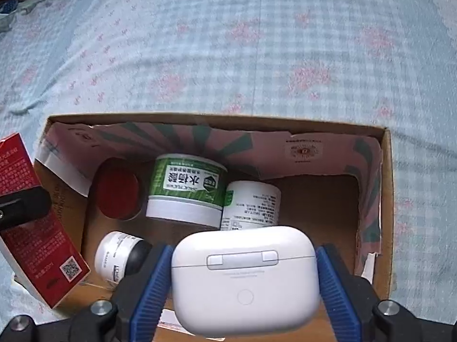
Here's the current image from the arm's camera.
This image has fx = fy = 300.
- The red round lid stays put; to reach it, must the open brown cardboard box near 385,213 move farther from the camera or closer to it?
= farther
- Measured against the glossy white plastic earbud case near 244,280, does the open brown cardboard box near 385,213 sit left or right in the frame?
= right
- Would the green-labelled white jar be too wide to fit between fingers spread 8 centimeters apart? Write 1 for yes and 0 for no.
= 0
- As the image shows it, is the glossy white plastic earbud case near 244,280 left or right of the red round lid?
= right
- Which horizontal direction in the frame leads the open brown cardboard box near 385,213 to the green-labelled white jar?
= left
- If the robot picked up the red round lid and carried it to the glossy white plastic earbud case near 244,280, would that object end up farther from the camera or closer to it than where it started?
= closer
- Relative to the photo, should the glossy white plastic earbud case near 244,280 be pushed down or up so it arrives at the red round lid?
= up
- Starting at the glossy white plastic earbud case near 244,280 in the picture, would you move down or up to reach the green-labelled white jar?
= up
